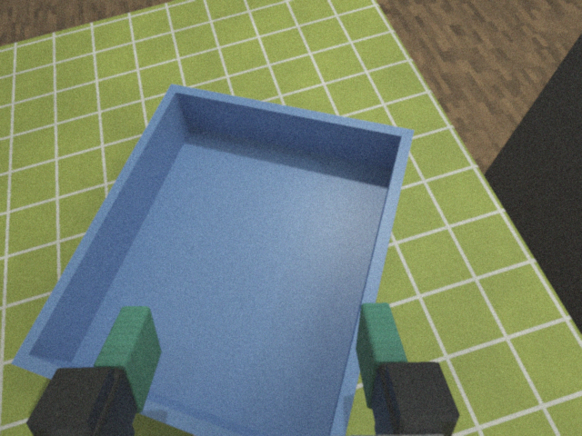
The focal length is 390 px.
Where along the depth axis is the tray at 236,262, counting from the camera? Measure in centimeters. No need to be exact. 22 cm.
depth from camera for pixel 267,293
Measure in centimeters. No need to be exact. 21 cm.
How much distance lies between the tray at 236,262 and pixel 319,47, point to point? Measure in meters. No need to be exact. 0.18 m.
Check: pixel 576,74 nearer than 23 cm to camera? Nope.
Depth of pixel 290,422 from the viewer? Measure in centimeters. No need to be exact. 18 cm.
